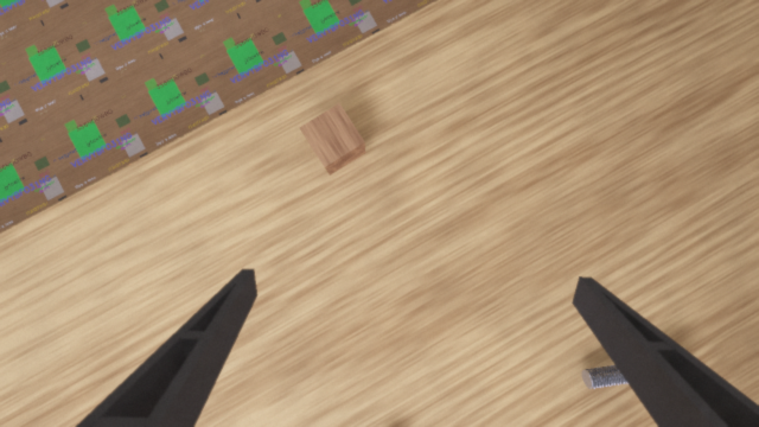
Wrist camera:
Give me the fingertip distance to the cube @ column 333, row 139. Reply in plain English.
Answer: Around 23.3 centimetres to the cube @ column 333, row 139.
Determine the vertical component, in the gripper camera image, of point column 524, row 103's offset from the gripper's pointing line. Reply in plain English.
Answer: Jog 0.9 centimetres up.
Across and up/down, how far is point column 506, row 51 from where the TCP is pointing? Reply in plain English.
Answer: Just 10.9 centimetres to the right and 5.4 centimetres up.
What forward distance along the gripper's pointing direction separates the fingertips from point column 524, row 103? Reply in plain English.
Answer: Close to 28.8 centimetres.
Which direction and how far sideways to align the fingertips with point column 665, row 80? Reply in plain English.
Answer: 26.3 centimetres to the right to line up with point column 665, row 80.
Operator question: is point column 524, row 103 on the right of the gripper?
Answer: Yes.
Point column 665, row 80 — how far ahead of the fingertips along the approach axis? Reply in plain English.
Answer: Around 30.4 centimetres forward.
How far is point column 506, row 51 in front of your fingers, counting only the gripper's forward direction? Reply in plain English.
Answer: Approximately 31.2 centimetres.
